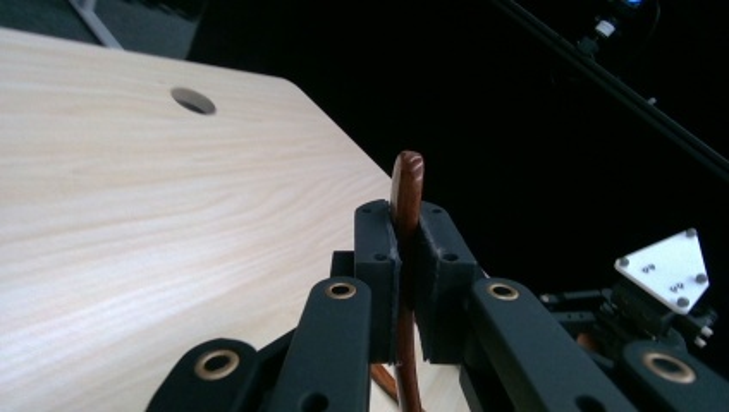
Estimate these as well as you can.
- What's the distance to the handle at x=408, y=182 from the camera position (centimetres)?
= 9.3
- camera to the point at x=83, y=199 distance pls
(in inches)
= 9.9
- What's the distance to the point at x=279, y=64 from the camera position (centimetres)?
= 167.2
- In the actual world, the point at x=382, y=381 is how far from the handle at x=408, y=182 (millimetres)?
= 236
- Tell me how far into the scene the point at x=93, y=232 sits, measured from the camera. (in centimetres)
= 24.0
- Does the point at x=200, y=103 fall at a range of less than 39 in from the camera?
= Yes
